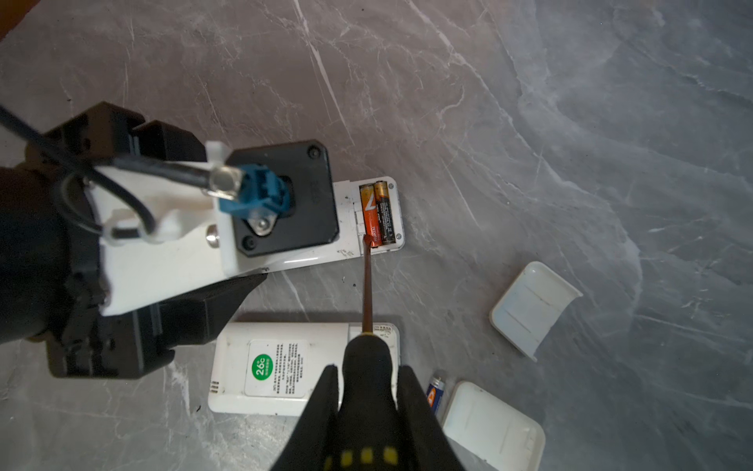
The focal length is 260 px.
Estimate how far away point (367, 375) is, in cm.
7.8
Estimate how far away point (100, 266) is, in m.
0.094
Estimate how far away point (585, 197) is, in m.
0.209
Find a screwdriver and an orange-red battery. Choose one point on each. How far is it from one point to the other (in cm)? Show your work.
Screwdriver: pixel (367, 437), depth ≈ 6.3 cm
Orange-red battery: pixel (367, 188), depth ≈ 20.0 cm
Difference in the image plane ≈ 7.4 cm
Depth difference = 20.0 − 6.3 = 13.7 cm
Distance = √(difference in the image plane² + depth difference²) = √(7.4² + 13.7²) = 15.6 cm
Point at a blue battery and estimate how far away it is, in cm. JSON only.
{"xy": [435, 391], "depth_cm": 17.2}
